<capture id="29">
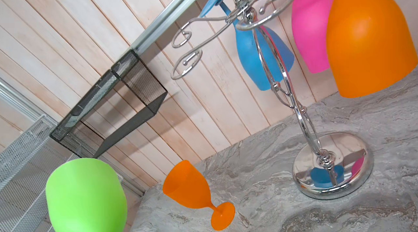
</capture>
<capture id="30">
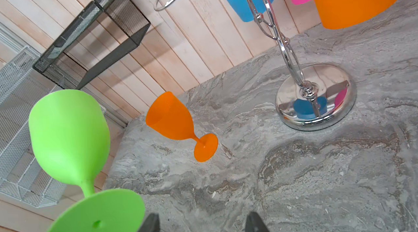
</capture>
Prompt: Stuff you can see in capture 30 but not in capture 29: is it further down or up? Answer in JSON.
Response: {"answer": "down"}

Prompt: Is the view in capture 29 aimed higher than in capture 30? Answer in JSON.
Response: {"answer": "yes"}

